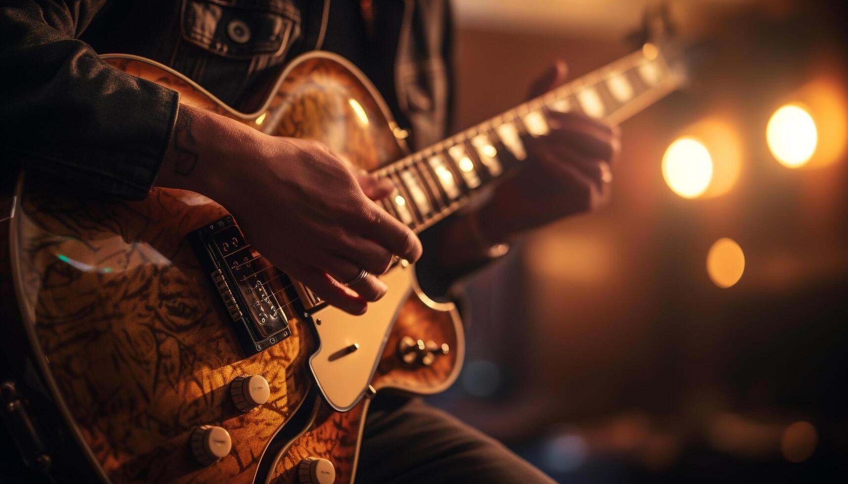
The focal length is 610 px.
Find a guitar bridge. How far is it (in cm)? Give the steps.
Position in the image: (244, 286)
Edges: (210, 224), (276, 343)
Size in pixels = √((276 - 210)² + (343 - 224)²) = 136 px
Physical size ≈ 8.8 cm
Depth = focal length · physical size / size in pixels = 610 · 8.8 / 136 = 39.5 cm
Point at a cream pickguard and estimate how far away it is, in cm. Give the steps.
Position in the image: (357, 342)
Edges: (323, 394), (408, 265)
Size in pixels = √((408 - 323)² + (394 - 265)²) = 154 px
Physical size ≈ 11.4 cm
Depth = focal length · physical size / size in pixels = 610 · 11.4 / 154 = 45.2 cm
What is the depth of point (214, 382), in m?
0.38
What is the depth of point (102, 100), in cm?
35.2
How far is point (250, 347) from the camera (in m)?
0.39
